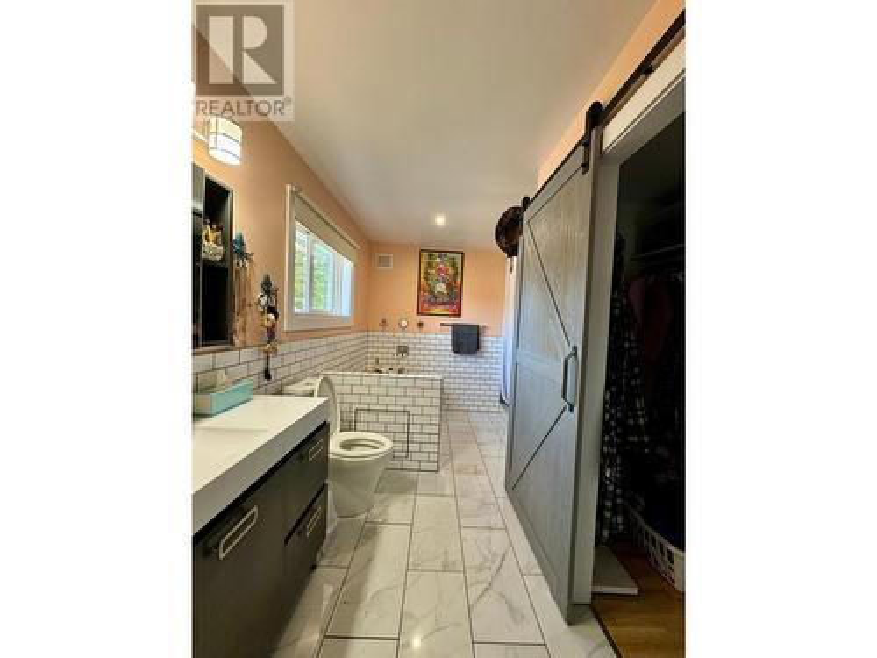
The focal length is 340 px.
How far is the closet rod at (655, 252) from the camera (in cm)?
189.6
